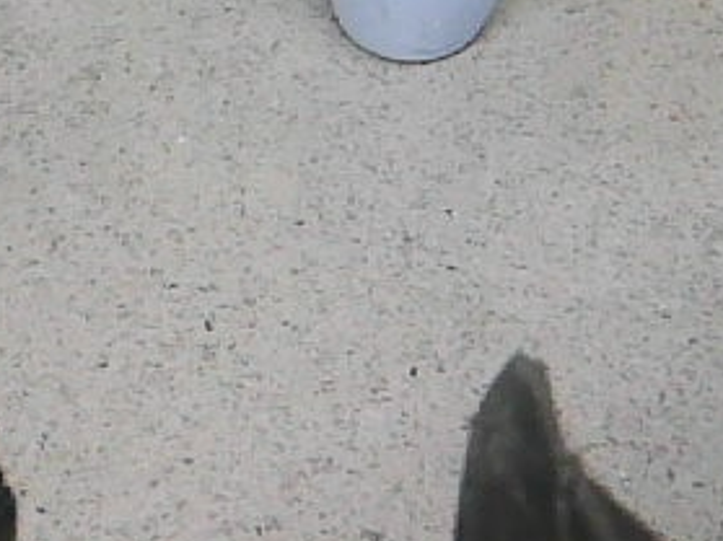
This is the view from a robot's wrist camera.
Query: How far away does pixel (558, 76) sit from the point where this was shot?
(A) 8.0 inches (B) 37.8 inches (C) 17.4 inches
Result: C
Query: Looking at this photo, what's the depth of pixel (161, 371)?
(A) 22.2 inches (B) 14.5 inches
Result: B
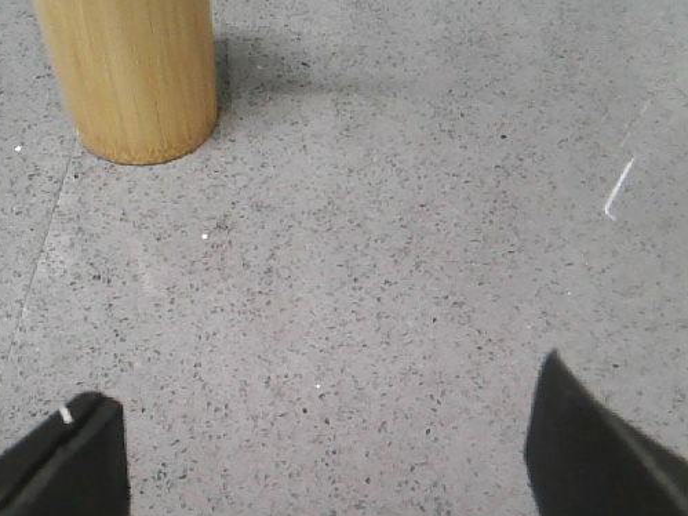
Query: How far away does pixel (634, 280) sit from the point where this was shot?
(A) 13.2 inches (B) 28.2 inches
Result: A
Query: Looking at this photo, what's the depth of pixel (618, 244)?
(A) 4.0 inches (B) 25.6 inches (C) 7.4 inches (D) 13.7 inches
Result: D
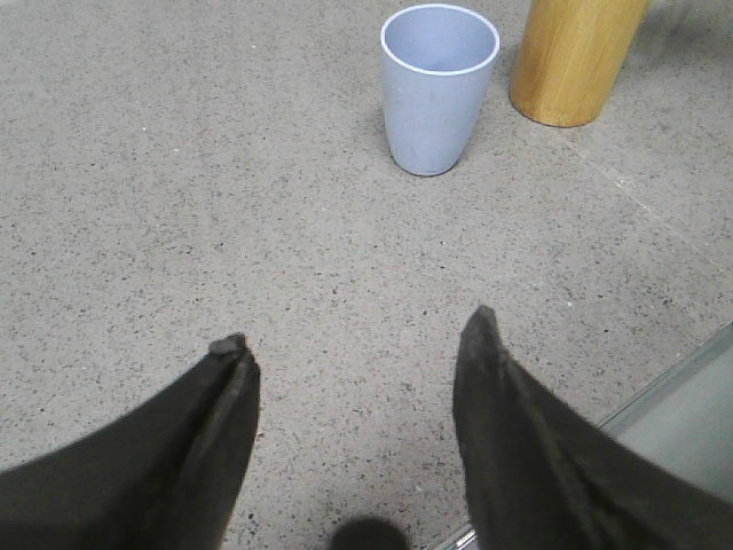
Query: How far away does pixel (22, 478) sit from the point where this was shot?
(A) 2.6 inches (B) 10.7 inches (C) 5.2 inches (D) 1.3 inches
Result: A
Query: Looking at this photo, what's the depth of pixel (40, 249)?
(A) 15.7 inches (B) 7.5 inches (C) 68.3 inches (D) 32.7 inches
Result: A
